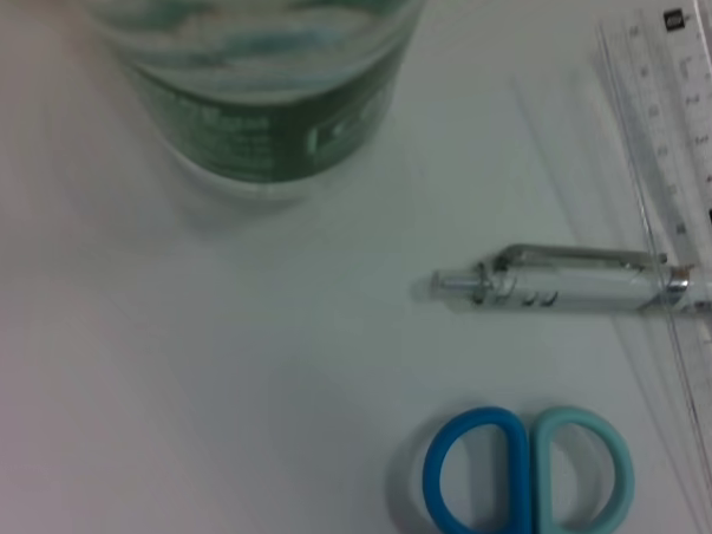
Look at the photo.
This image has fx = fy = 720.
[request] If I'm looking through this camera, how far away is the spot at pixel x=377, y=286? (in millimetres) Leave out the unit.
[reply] 189
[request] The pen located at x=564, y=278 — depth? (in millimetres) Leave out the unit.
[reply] 184
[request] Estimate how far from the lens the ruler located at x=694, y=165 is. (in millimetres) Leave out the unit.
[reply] 190
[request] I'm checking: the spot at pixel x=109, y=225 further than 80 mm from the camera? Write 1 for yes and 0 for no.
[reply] 1
